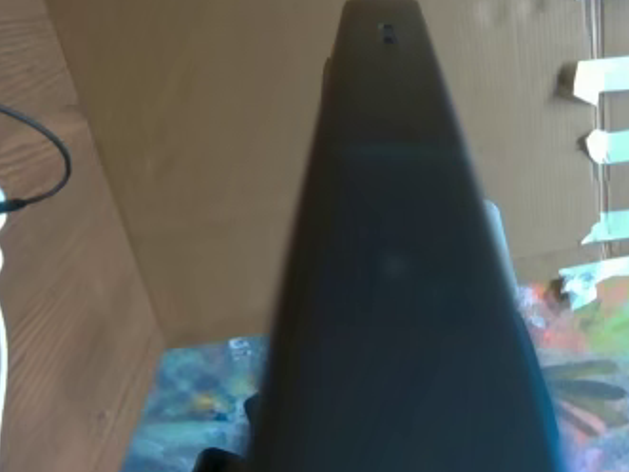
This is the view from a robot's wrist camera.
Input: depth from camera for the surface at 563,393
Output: about 112.9 centimetres
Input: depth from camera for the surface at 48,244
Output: about 72.8 centimetres
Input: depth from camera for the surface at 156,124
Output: about 90.8 centimetres
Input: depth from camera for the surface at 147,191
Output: about 95.0 centimetres
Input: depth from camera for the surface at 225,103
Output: about 89.4 centimetres
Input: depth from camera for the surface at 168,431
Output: about 115.4 centimetres
